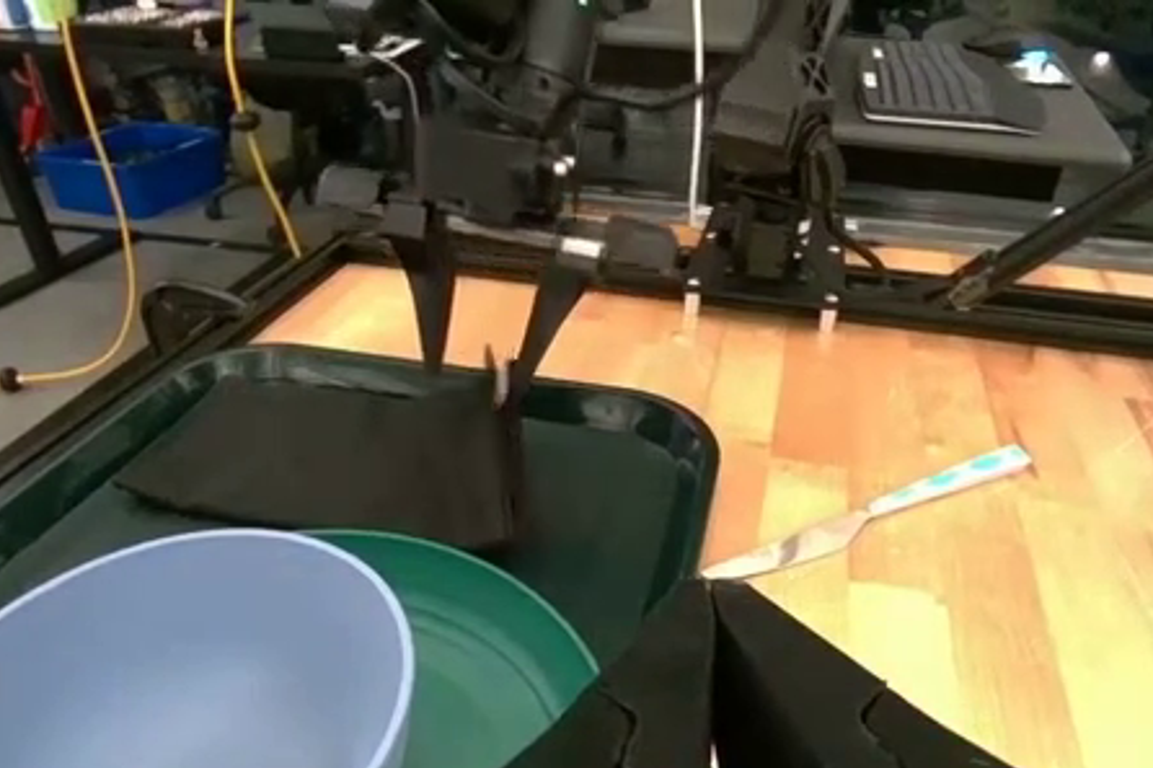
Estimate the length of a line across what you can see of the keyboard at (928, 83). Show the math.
Actual size ≈ 21.2 cm
Edges: (862, 77), (1035, 93)
Size in the image = √((1035 - 862)² + (93 - 77)²) = 174 px
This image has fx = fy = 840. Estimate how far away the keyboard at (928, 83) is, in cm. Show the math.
Depth = focal length · actual size / size in the image = 840 · 21.2 / 174 = 102.3 cm
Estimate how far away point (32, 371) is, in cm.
224.2
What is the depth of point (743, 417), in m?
0.55
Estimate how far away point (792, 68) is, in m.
0.58
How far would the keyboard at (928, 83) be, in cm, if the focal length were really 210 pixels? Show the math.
Depth = focal length · actual size / size in the image = 210 · 21.2 / 174 = 25.6 cm
